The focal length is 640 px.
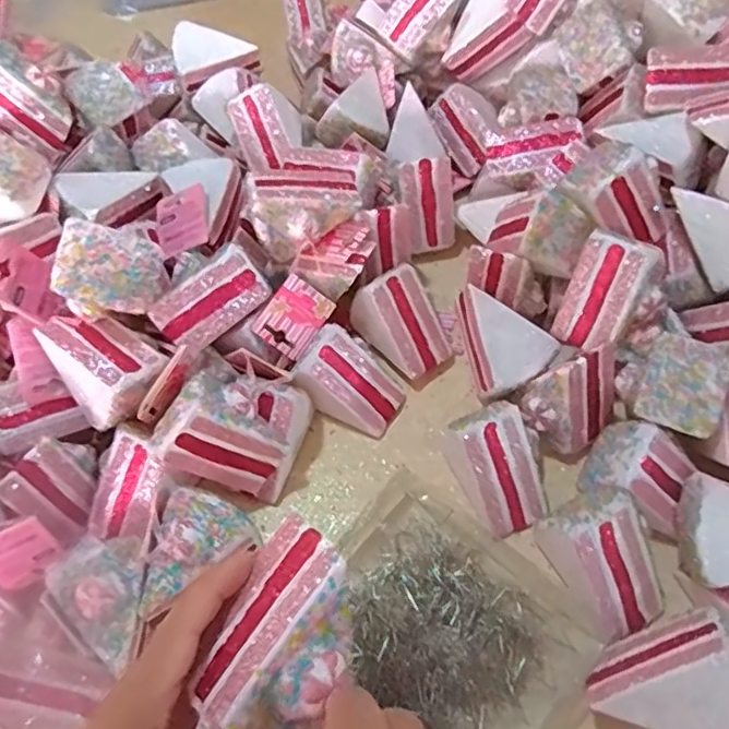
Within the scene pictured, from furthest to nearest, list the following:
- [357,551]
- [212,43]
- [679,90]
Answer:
[212,43] → [679,90] → [357,551]

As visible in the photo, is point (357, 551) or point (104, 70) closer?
point (357, 551)

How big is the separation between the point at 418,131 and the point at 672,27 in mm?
252

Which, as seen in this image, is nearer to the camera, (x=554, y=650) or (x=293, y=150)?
(x=554, y=650)

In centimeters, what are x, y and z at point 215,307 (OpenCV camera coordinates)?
(-12.0, -4.6, 51.0)

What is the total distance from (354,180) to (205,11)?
0.63m

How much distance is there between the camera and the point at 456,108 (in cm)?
69.4

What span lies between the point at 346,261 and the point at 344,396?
4.49 inches

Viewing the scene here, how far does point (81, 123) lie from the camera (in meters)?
0.64

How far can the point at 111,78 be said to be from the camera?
0.61m

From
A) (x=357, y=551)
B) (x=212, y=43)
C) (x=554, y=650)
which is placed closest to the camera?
(x=554, y=650)

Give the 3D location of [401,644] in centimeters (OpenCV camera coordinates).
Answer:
(2.5, 18.9, 42.9)

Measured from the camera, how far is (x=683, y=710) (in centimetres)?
36.9

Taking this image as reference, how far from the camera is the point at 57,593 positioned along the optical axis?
1.388ft

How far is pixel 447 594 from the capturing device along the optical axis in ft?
1.47

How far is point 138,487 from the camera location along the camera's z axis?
1.538 feet

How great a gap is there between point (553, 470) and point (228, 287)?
30.2 cm

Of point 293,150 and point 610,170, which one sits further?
point 293,150

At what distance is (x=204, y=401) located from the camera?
443mm

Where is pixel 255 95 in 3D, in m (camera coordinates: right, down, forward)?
(-0.106, -0.263, 0.621)

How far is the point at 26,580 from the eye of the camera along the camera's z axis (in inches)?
18.19

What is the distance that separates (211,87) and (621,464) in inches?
21.88

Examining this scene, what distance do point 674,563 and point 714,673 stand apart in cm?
10.8
